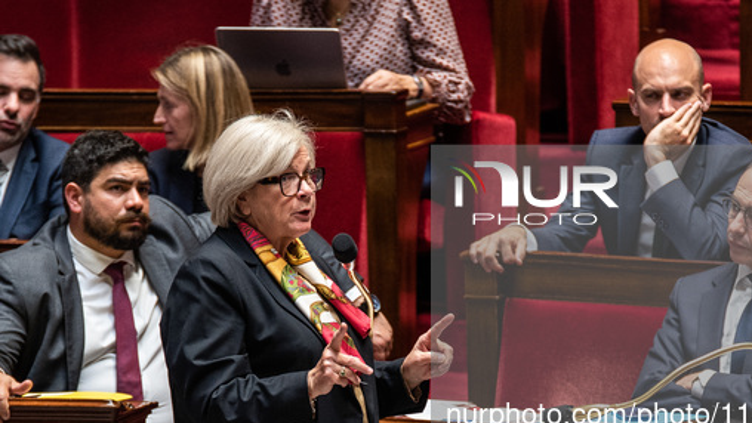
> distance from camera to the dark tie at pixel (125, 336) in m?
4.78m.
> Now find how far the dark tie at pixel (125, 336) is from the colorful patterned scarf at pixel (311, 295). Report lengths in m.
0.97m.
